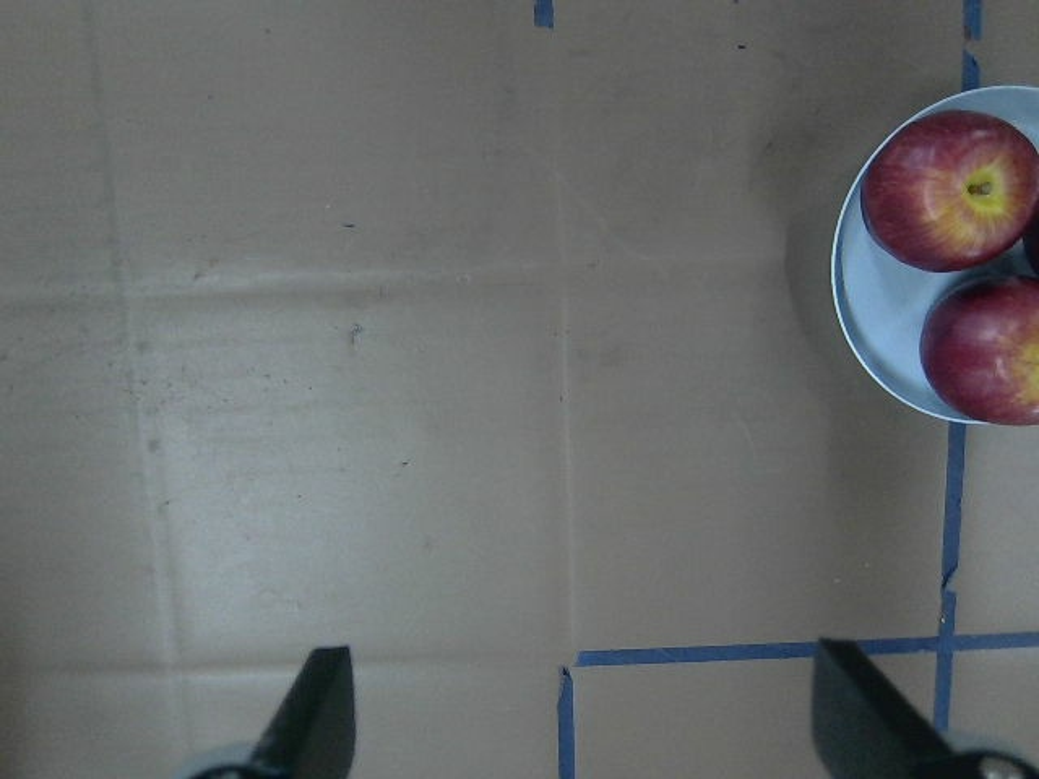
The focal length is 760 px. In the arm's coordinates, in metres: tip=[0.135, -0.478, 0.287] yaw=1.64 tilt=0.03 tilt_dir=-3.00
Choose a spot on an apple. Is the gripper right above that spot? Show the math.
Apple: pixel (950, 187)
Spot straight below the gripper: (545, 446)
Offset right in the picture ≈ 0.192 m
Offset up in the picture ≈ 0.133 m
Picture right, in the arm's axes = (cos(yaw), sin(yaw)) = (cos(1.64), sin(1.64)) = (-0.069, 0.998)
Picture up, in the arm's axes = (-sin(yaw), cos(yaw)) = (-0.998, -0.069)
Move = offset right × picture right + offset up × picture up = 0.192 × (-0.069, 0.998) + 0.133 × (-0.998, -0.069) = (-0.146, 0.182) m
Goal = tip + move = (0.135, -0.478) + (-0.146, 0.182) = (-0.011, -0.296) m
Distance to move = √((-0.146)² + 0.182²) = 0.233 m
Lined up (within 0.02 m)? 0.233 ≥ 0.02, so no
